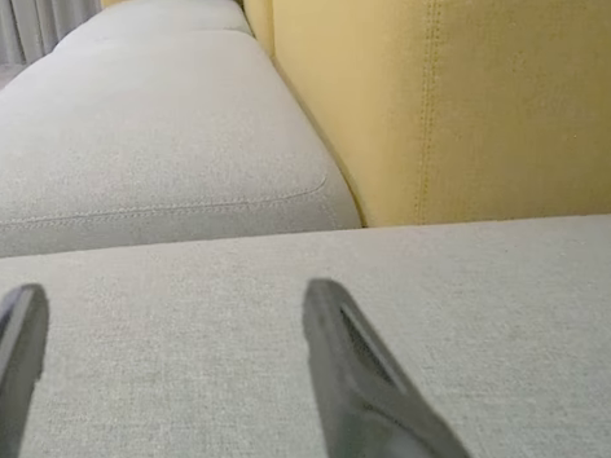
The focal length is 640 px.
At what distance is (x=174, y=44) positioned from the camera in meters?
1.333

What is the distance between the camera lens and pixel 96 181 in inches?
24.94

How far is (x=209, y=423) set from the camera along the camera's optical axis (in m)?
0.262

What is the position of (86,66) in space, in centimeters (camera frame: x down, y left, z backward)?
(-30.1, 40.0, -113.2)

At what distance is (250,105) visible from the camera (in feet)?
2.840

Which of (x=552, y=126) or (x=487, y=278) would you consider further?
(x=552, y=126)

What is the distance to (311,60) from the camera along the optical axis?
3.184 ft

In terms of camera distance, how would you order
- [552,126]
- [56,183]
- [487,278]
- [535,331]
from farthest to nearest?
1. [56,183]
2. [552,126]
3. [487,278]
4. [535,331]

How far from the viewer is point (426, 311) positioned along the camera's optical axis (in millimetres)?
348

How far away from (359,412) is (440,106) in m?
0.510

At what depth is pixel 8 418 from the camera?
0.256 feet

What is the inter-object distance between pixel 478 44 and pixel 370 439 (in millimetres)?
502

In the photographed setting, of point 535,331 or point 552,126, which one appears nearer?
point 535,331

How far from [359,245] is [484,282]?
8.8 cm

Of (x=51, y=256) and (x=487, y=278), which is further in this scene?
(x=51, y=256)

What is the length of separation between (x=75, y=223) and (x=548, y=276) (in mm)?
413

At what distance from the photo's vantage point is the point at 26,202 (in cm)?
60.7

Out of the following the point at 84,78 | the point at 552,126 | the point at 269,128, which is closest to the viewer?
the point at 552,126

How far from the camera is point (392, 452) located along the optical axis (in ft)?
0.255

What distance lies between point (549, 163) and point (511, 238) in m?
0.152

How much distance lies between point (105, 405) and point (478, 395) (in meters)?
0.159

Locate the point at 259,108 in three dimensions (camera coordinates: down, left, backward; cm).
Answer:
(-16.0, 6.2, -85.9)

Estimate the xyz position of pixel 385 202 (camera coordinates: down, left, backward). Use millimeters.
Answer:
(-25, -73, -644)
